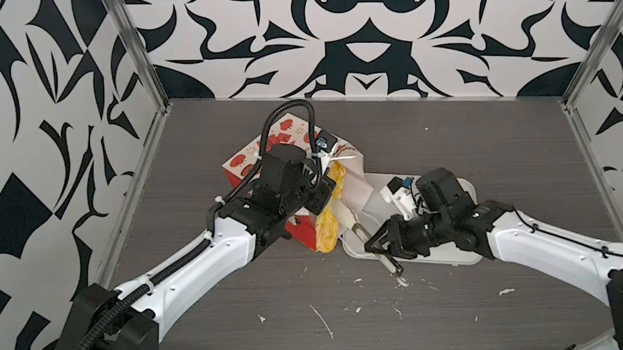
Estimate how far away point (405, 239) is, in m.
0.74
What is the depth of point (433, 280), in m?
0.90
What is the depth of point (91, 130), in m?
0.95
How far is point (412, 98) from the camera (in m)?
1.25
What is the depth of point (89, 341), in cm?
39.0
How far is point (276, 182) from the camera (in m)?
0.63
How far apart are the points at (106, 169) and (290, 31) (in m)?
0.55
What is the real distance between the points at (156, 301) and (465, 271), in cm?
65.0
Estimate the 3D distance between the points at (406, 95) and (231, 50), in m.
0.51
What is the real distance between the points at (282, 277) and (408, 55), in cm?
65.6
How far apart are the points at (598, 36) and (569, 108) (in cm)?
23.3
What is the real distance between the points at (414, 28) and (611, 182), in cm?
64.1
